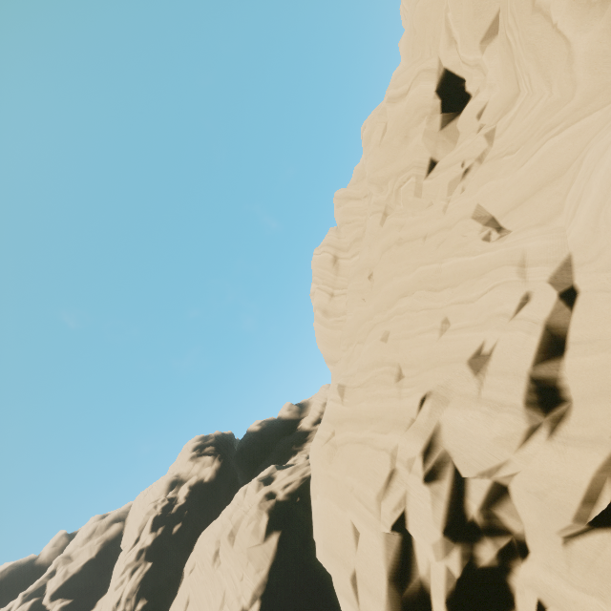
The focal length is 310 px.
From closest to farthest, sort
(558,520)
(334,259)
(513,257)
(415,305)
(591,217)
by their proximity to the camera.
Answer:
(558,520) < (591,217) < (513,257) < (415,305) < (334,259)

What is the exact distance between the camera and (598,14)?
893cm

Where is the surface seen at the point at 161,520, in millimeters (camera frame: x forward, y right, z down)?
(61125, -28748, 43074)

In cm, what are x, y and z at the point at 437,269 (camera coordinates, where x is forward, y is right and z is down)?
(1329, 575, -156)

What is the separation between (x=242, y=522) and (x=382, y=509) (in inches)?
1918

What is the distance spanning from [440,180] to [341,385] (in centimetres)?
1118

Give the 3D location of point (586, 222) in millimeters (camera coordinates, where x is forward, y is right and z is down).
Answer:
(8680, 7988, -2346)

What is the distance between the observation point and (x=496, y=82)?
44.7 feet

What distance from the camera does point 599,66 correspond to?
9492 millimetres

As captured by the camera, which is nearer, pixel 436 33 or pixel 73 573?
pixel 436 33

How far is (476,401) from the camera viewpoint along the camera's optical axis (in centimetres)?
883

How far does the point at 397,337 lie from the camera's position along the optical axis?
42.8 ft

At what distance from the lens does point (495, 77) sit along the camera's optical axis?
534 inches

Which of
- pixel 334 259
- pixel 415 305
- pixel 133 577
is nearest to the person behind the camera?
pixel 415 305

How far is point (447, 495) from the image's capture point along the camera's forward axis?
28.8 feet

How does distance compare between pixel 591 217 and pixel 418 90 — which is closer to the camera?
pixel 591 217

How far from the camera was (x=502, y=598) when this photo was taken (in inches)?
341

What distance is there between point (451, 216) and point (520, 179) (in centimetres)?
303

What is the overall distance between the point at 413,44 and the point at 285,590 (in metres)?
57.9

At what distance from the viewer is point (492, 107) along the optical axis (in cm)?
1404

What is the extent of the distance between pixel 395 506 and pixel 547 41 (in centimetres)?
1628

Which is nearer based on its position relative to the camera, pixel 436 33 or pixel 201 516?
pixel 436 33

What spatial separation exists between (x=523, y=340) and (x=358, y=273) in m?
12.2
